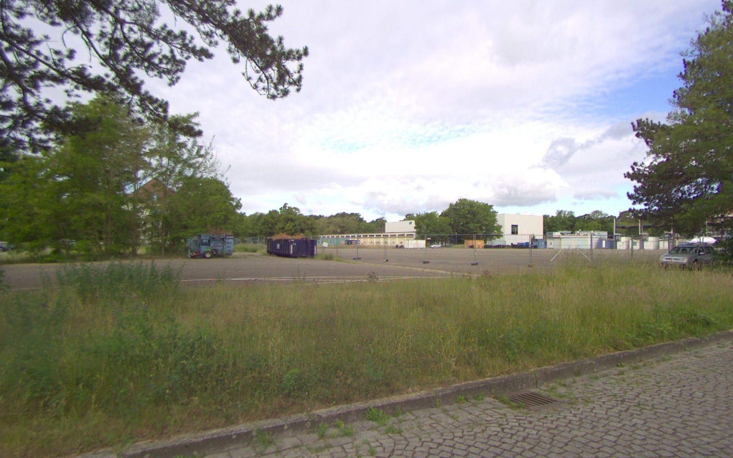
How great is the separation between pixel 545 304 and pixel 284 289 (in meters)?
5.12

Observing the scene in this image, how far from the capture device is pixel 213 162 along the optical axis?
1171 inches

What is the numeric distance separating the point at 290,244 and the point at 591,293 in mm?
29288

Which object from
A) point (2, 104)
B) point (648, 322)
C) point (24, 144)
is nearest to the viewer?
point (648, 322)

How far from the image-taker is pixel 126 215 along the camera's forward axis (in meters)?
30.0

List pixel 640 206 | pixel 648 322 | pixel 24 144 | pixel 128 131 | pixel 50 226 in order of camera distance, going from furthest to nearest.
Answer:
pixel 640 206 > pixel 128 131 > pixel 50 226 > pixel 24 144 > pixel 648 322

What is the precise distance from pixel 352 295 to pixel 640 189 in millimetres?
28575

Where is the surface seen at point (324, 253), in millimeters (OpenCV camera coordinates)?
(-3442, 1911, 33767)

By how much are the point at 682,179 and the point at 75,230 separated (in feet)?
133

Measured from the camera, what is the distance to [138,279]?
7058 mm

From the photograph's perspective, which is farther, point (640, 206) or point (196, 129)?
point (640, 206)

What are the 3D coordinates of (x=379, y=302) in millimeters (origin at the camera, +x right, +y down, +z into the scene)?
(241, 1310, 7690)

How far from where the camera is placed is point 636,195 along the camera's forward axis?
101 feet

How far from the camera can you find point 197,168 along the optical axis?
3011 cm

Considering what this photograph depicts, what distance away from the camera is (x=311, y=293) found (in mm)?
8400

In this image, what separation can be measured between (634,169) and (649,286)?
25.0m

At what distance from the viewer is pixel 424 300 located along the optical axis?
8.02 meters

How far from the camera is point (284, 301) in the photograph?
740 cm

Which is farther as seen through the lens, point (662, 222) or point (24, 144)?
point (662, 222)

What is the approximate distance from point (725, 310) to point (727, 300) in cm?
53

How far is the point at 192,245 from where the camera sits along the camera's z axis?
33823 millimetres

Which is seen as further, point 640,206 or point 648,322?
point 640,206

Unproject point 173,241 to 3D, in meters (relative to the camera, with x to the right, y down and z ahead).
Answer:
(-13.66, 0.86, 29.38)
